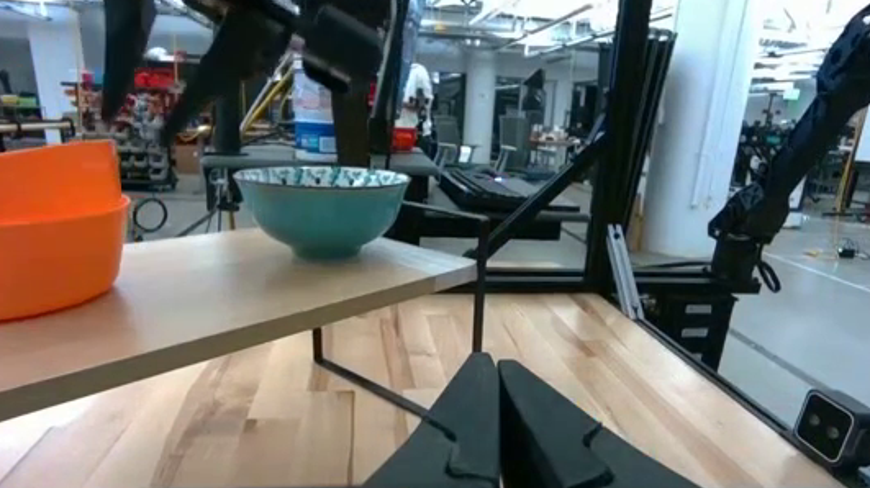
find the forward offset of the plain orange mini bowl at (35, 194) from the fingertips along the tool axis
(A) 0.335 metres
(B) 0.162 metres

(B) 0.162 metres

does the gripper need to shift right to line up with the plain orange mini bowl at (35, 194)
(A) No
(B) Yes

(A) No

